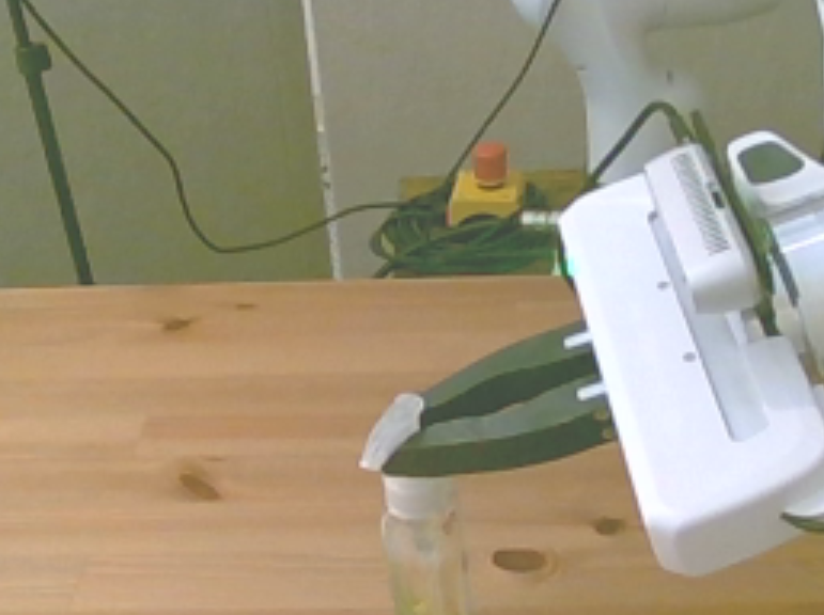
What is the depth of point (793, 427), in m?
0.451
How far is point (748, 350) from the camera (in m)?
0.484
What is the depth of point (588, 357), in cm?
52.2
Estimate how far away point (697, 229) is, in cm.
54.1
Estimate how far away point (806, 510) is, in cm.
44.4
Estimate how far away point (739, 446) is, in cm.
45.4
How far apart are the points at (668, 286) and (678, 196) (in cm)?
5.6
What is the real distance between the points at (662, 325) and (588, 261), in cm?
5.7
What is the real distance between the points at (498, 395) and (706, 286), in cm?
9.8
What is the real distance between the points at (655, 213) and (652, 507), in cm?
16.4
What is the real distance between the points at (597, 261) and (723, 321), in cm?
7.0
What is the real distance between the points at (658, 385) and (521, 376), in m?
0.065
